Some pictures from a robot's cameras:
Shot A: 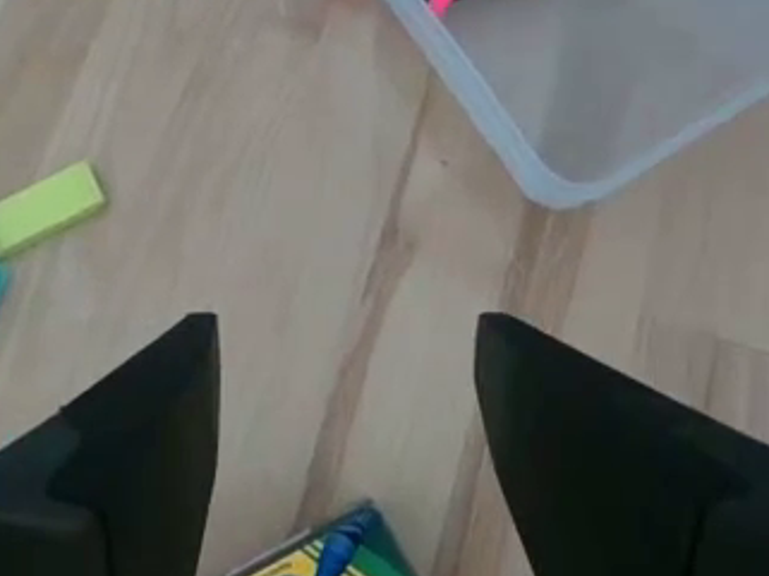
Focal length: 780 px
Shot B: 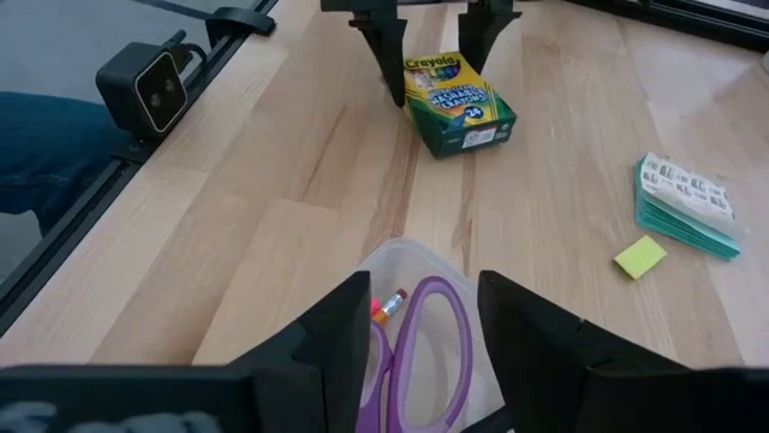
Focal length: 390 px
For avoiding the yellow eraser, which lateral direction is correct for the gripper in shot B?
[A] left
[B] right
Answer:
[A] left
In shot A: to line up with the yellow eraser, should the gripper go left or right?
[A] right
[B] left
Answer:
[B] left
